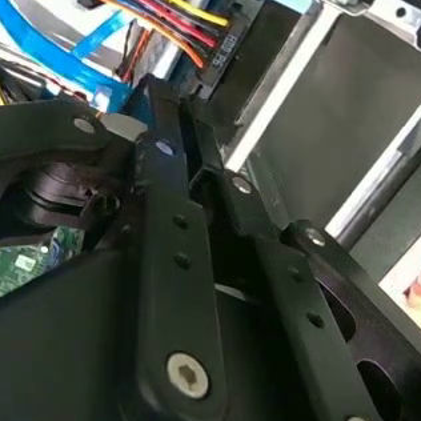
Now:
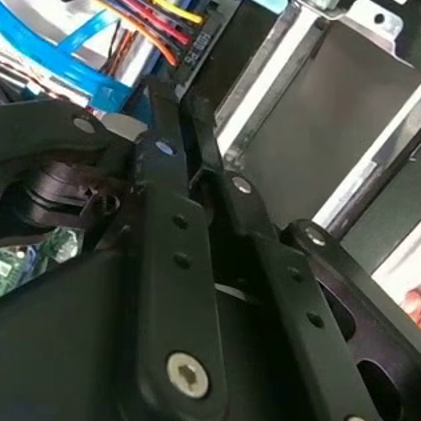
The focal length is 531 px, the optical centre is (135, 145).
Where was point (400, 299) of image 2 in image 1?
[415, 275]
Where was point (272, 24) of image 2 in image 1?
[295, 23]
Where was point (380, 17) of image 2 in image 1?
[402, 11]
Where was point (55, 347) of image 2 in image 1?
on the gripper
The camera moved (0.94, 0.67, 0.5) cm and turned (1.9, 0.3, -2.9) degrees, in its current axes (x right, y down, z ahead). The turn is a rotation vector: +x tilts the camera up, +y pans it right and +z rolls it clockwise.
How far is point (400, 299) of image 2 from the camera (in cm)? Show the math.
Same point in image 1: (415, 275)
Lens distortion: small
Without the rotation = (415, 275) rotated by (-1.9, -0.3, 2.9) degrees = (407, 308)
Shift in y = 308 - 299 = 9 px, too small to triangulate
Depth by eye ≈ 39.9 cm
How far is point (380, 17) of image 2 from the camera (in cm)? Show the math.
Same point in image 1: (402, 11)
Lens distortion: small
Without the rotation = (402, 11) rotated by (-1.9, -0.3, 2.9) degrees = (403, 43)
Shift in y = 43 - 17 = 26 px
Pixels from centre = 43 - 145 = -102 px
Depth = (focal length · move down - pixels from centre · move ahead) / shift = (531 · 0.67 - (-102) · 0.5) / 26 = (355.77 - (-51)) / 26 = 406.77 / 26 = 15.6 cm
